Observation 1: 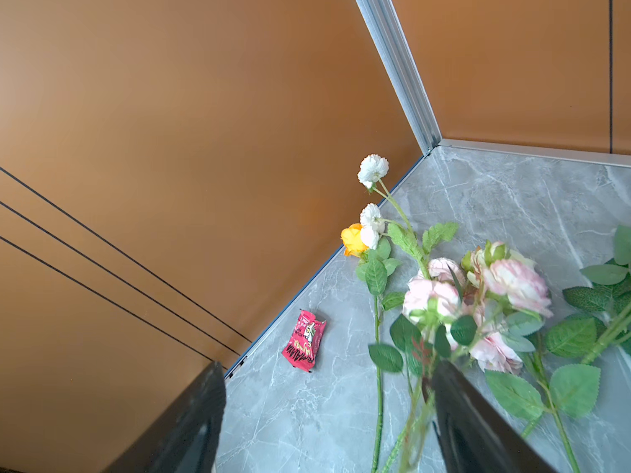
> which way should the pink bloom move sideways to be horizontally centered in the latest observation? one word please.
left
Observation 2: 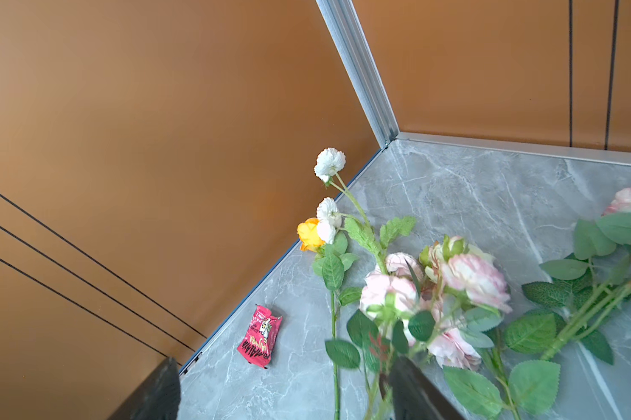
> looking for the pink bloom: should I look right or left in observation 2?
right
